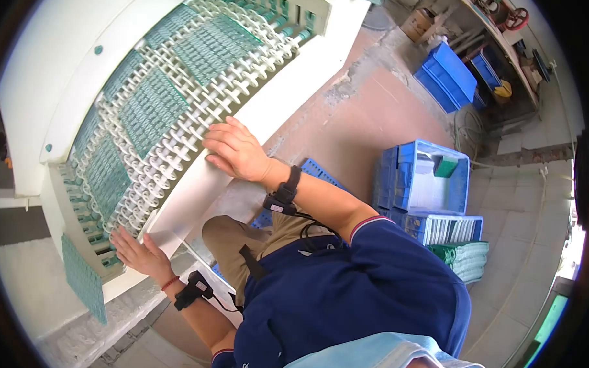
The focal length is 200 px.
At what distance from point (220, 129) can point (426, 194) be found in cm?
102.4

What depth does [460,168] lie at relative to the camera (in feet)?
2.905

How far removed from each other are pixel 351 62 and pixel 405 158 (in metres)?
0.898

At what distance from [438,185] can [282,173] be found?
3.445 feet

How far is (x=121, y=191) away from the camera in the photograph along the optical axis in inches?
12.02

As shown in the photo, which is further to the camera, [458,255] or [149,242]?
[458,255]

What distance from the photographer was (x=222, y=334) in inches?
12.59

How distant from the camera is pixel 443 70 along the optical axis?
96.6cm

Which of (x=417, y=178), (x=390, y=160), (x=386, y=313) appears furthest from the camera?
(x=390, y=160)

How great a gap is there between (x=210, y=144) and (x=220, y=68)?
0.151m

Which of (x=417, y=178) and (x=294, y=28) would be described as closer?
(x=294, y=28)

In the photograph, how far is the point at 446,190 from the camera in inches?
38.81

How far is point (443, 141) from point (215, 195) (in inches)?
67.40

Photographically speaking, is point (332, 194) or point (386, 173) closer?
point (332, 194)

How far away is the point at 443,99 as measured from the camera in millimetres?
1156

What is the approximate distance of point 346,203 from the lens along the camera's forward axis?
36.1 centimetres

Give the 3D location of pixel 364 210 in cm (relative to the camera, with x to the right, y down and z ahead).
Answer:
(13.2, 4.9, 35.5)

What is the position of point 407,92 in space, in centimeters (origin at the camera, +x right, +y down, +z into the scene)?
(90.6, -72.1, 127.4)

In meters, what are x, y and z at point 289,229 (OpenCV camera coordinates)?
(-0.013, 0.116, 0.498)

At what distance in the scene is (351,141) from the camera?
1272 mm

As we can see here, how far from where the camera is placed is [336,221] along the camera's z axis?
0.373m

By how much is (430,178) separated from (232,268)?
1.066 meters

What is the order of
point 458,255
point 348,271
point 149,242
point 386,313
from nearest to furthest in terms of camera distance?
point 386,313 < point 348,271 < point 149,242 < point 458,255
